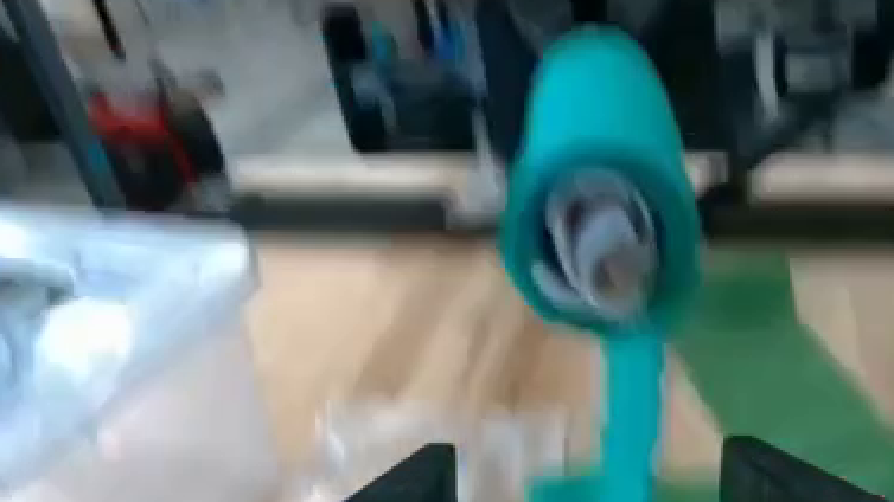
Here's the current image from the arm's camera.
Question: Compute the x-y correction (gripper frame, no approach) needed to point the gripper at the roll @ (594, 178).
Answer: Go 0.1 in right and 1.5 in up.

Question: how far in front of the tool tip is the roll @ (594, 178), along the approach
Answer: Looks like 0.6 in.

